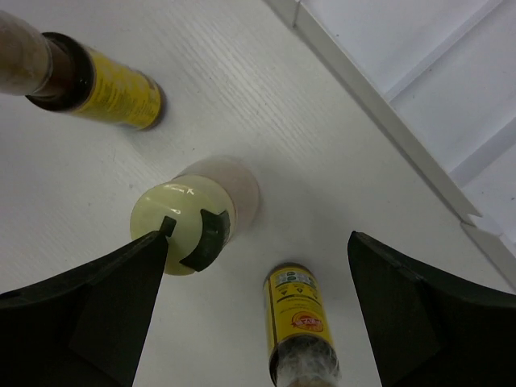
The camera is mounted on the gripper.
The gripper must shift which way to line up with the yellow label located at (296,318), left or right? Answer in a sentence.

To center on the yellow label located at (296,318), the arm must translate right.

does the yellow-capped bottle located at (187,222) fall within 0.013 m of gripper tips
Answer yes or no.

no

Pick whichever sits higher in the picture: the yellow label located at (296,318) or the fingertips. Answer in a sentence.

In the picture, the fingertips appear higher than the yellow label located at (296,318).

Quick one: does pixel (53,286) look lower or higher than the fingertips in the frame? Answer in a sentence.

In the frame, pixel (53,286) appears lower than the fingertips.

